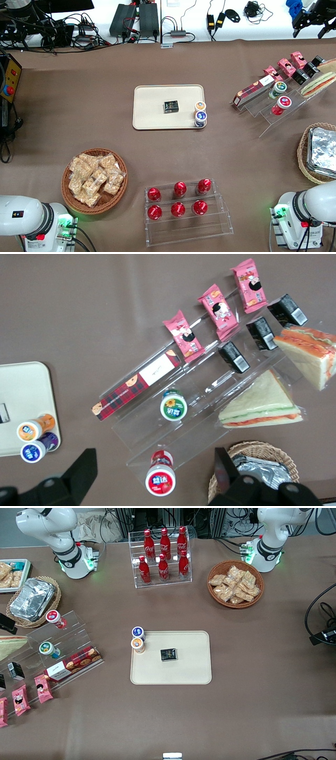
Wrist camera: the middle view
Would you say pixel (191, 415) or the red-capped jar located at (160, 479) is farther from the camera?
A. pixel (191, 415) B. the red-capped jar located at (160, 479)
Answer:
A.
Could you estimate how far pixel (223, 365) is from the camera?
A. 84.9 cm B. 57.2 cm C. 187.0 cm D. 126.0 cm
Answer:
B.
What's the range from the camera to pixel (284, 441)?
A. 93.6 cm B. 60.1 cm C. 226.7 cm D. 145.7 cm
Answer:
B.
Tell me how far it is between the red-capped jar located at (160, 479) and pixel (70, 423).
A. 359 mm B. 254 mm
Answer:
A.
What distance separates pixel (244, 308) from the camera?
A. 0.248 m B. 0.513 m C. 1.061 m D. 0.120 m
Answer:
B.
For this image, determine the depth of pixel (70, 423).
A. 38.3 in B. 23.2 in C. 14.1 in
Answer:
B.
